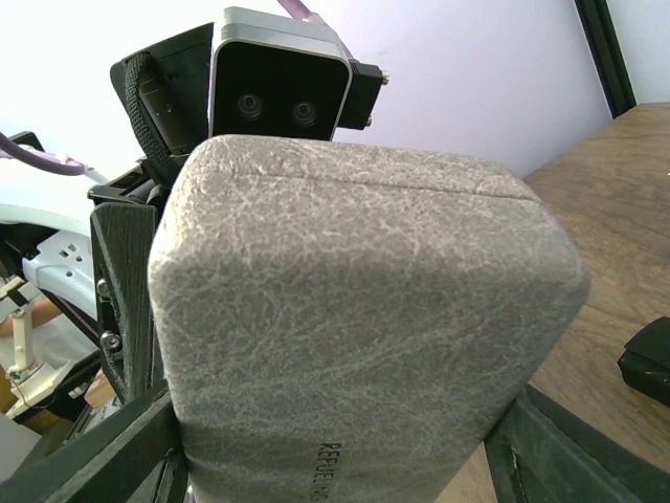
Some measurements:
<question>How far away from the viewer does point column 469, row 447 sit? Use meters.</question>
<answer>around 0.09 meters</answer>
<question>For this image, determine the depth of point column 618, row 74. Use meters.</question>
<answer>around 0.72 meters</answer>
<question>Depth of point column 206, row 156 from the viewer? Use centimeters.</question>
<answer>around 7 centimeters</answer>
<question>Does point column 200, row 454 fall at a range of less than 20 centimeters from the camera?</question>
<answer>yes</answer>
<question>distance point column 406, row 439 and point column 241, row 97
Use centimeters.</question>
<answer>around 11 centimeters</answer>
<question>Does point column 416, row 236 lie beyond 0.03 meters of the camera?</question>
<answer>yes</answer>
